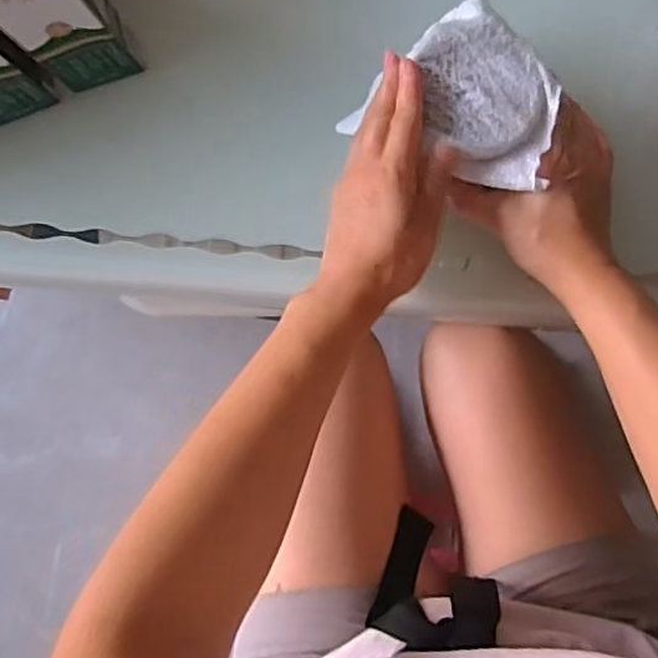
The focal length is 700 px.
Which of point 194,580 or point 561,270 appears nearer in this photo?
point 194,580

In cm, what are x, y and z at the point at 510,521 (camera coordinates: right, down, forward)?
(13.3, 13.5, 50.3)

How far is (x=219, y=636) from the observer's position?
34.4 cm

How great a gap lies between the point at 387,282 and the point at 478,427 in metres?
0.168

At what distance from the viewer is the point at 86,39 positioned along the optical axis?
18.35 inches

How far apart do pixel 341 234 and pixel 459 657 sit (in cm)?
23.4

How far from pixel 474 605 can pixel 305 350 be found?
0.199 m

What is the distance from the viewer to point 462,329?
538 mm

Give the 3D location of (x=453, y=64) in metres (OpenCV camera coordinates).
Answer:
(0.079, -0.166, 0.418)

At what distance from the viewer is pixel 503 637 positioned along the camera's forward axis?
41.7 centimetres

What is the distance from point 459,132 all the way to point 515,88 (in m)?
0.046

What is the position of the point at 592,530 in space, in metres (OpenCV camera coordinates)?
(0.182, 0.135, 0.474)

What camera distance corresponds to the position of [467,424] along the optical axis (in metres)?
0.525

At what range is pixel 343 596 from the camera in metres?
0.504

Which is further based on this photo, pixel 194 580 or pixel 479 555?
pixel 479 555

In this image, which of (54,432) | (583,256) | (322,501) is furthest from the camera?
(54,432)

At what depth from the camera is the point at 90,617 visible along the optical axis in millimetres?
323

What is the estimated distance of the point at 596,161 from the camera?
434mm

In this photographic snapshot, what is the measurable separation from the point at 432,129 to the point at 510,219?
7.4 centimetres

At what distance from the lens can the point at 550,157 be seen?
409 millimetres

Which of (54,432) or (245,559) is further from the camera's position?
(54,432)

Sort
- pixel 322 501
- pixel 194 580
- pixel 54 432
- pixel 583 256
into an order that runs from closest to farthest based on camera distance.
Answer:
1. pixel 194 580
2. pixel 583 256
3. pixel 322 501
4. pixel 54 432

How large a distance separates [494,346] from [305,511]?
0.181m
